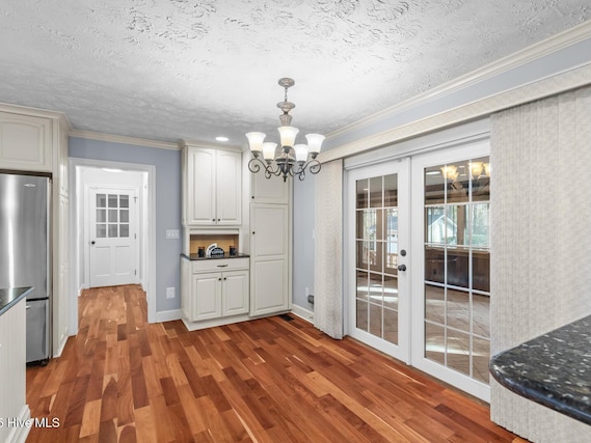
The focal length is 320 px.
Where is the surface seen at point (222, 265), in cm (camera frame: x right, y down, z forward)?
(-94, 57, 409)

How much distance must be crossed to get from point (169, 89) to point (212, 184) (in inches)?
68.9

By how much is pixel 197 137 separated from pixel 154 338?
8.00ft

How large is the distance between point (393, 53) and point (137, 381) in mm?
3157

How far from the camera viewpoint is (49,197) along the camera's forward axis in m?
3.00

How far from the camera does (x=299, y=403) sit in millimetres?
2332

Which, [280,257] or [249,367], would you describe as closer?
[249,367]

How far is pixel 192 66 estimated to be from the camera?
217 cm

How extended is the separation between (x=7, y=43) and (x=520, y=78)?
3.18 m

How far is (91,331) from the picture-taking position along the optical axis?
12.5ft

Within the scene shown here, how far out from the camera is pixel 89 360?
3.03m

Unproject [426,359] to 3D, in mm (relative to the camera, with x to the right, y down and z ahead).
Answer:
(1159, 1223, 2783)

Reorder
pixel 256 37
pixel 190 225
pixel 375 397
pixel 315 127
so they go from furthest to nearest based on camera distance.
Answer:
1. pixel 190 225
2. pixel 315 127
3. pixel 375 397
4. pixel 256 37

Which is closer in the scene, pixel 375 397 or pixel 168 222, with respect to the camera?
pixel 375 397

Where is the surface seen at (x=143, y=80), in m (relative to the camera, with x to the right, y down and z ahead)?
(-1.14, -1.07, 2.38)

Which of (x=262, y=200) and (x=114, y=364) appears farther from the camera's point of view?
(x=262, y=200)

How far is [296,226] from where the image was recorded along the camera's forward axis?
454 centimetres

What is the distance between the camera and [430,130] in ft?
8.25

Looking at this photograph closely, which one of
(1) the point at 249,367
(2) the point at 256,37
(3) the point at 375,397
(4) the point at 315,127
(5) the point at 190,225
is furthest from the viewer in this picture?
(5) the point at 190,225

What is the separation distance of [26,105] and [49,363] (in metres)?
2.41

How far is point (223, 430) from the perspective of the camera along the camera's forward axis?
6.68 feet

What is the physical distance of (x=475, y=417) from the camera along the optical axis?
2.13m

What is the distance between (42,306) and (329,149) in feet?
10.9
